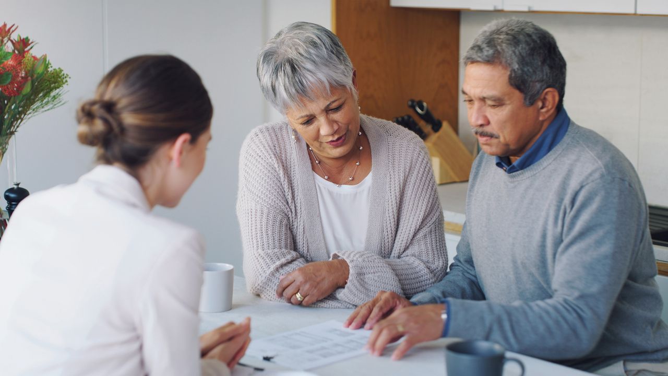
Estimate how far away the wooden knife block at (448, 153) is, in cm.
339.8
